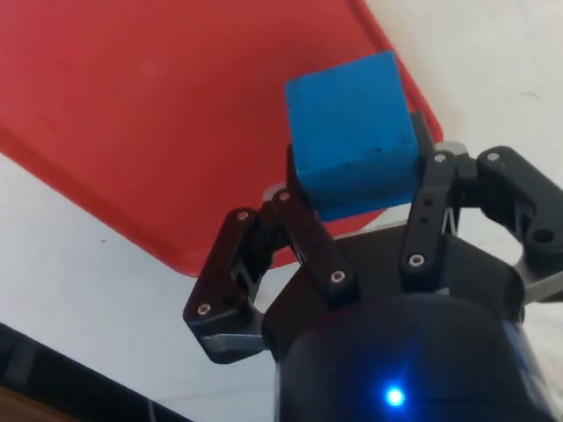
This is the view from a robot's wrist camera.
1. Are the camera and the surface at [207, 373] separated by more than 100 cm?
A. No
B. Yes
A. No
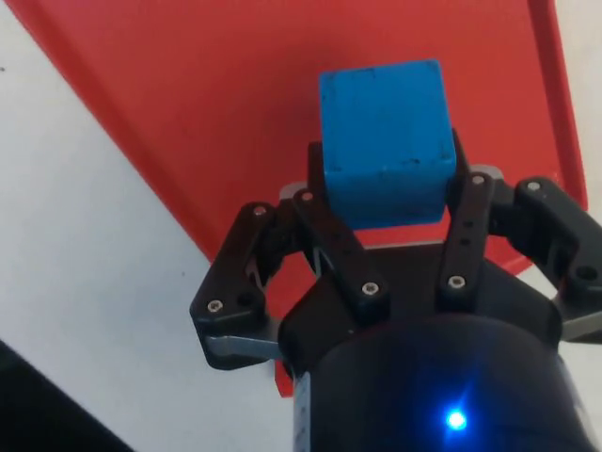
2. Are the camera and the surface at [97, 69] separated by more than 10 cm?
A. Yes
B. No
A. Yes
